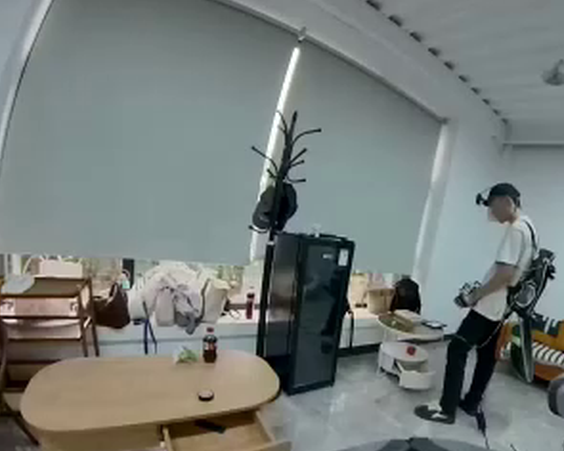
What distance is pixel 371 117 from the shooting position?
254.2cm

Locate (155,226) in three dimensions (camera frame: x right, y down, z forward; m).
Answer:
(-0.850, -0.012, 2.067)

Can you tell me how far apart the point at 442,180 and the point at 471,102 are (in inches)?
36.43

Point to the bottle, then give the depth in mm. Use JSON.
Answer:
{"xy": [209, 346], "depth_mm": 1296}

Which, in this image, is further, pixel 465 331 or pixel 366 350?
pixel 366 350

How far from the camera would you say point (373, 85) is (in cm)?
252.6

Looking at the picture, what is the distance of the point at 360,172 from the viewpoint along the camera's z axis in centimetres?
254.8

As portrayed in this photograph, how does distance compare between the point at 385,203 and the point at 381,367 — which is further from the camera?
the point at 385,203

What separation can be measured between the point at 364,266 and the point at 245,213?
1182 millimetres

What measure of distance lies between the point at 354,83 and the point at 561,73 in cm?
164.5

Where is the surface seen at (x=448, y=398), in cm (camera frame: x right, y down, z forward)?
(98.1, 109.2, 138.1)

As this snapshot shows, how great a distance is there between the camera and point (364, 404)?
1.66 m

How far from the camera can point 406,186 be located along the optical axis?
2.77 metres

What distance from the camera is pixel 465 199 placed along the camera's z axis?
2.83m

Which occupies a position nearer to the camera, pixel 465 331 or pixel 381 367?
pixel 465 331

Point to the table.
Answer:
(130, 394)

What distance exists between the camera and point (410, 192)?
9.155 ft

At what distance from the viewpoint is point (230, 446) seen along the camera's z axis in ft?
2.94

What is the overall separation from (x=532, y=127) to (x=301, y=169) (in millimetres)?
2827
